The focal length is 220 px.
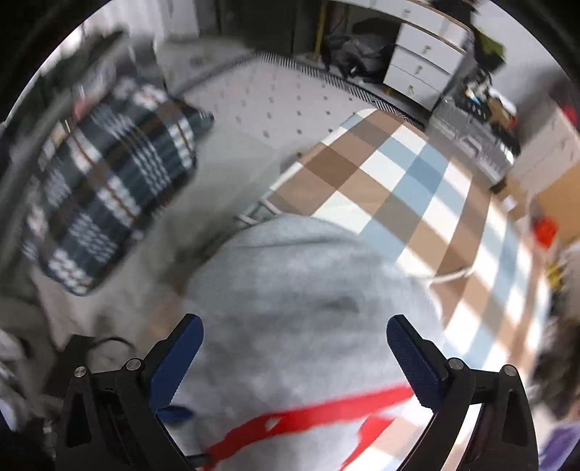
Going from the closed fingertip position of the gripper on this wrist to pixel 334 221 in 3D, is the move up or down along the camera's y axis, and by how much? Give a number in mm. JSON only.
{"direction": "up", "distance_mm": 70}

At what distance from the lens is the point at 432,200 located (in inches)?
11.11

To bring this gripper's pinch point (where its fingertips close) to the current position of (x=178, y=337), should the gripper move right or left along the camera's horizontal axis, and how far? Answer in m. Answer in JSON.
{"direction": "left", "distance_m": 0.052}

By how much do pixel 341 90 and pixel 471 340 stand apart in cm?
133.0

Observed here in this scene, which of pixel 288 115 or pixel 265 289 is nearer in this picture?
pixel 265 289

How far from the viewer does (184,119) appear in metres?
0.161

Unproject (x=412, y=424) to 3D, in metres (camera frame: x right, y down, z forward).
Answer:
(0.140, 0.212, 0.182)

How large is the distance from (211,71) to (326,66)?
0.766 metres

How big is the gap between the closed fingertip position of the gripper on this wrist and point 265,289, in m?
0.066

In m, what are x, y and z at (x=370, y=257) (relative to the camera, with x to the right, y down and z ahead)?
(0.074, 0.008, 0.218)

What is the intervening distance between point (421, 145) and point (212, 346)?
1.394 ft

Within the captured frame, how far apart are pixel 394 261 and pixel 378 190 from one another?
0.099m

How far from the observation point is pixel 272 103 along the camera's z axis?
38.38 inches

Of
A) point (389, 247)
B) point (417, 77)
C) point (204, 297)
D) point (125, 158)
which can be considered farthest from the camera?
point (417, 77)

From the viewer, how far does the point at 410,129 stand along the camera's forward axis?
1.095ft

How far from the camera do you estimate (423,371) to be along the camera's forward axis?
0.066 m

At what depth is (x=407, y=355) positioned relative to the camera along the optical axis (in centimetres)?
8.2

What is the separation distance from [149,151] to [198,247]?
4.49 inches

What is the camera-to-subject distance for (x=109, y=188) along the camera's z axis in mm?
129

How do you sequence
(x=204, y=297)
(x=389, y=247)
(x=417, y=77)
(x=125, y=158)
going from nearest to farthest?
(x=125, y=158), (x=204, y=297), (x=389, y=247), (x=417, y=77)

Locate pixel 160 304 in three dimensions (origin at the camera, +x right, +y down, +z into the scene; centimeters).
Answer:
(-15.0, 6.0, 20.9)

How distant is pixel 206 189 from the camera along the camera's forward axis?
0.714 feet

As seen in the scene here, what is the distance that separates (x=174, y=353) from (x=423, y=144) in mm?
438

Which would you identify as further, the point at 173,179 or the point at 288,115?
the point at 288,115

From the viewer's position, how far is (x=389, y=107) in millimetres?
1002

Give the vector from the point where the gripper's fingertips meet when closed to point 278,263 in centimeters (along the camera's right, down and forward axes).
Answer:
(-1.8, -2.5, 7.2)
